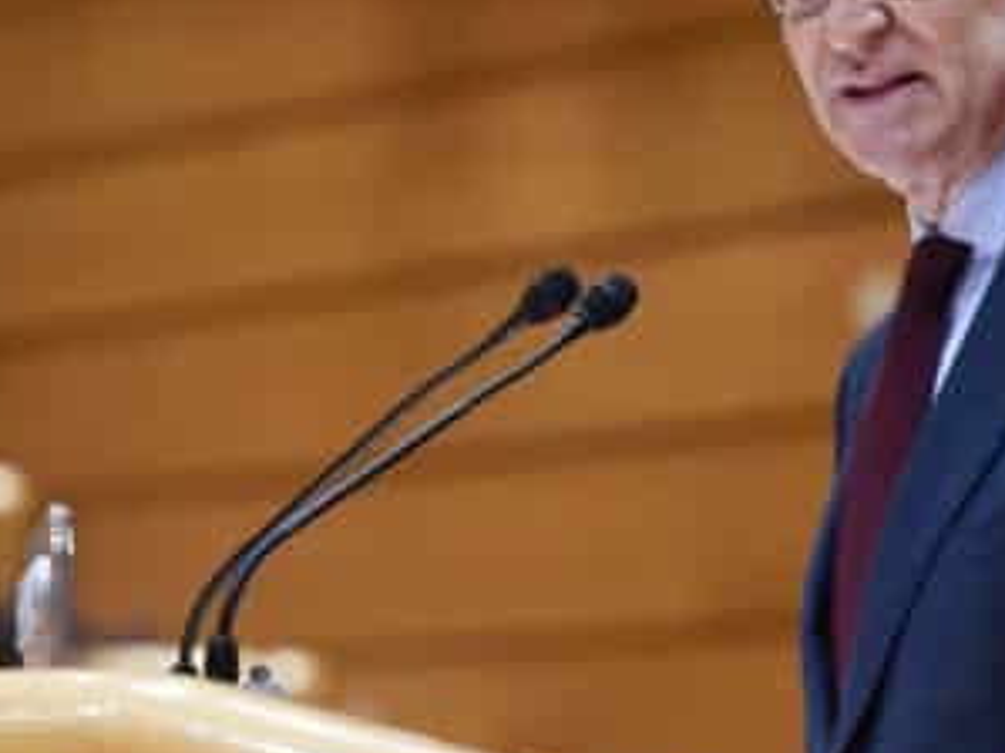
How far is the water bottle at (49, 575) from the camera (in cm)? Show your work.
Edge pixels: (46, 503), (48, 668)
Real size ≈ 8.8 cm
Size in pixels = √((48 - 46)² + (668 - 503)²) = 165 px
Focal length ≈ 10800 px
Depth = focal length · real size / size in pixels = 10800 · 8.8 / 165 = 576.0 cm
